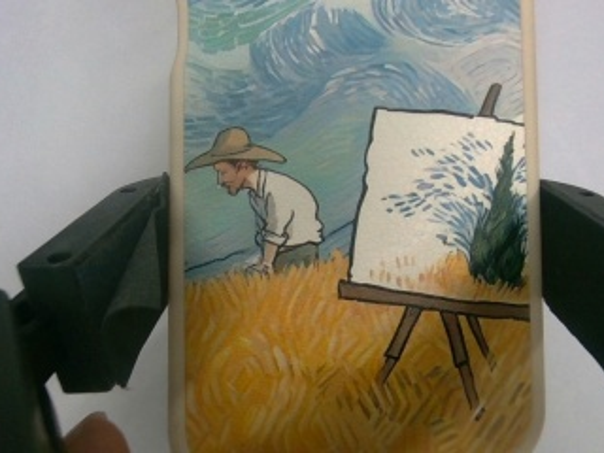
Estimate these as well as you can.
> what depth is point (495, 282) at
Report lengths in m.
Point (495, 282) sits about 0.079 m away.
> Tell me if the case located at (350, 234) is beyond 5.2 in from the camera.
no
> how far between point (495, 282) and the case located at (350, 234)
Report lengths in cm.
The distance is about 3.1 cm.
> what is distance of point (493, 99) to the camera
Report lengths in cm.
Its depth is about 8.3 cm.
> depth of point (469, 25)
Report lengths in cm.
Estimated at 8.4 cm.
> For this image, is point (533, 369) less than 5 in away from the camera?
yes
